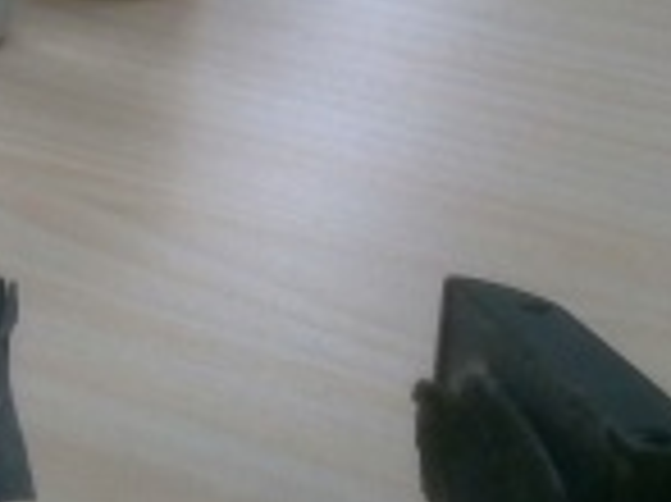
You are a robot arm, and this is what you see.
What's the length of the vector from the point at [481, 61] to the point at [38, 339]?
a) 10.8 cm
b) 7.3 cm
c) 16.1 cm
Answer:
c
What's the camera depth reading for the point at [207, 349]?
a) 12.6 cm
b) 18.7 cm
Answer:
b
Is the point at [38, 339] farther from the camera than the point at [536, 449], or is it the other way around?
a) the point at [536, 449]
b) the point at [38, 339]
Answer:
b
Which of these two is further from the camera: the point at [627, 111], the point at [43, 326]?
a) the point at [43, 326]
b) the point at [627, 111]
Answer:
b
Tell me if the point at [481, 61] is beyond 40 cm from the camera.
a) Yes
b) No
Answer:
b
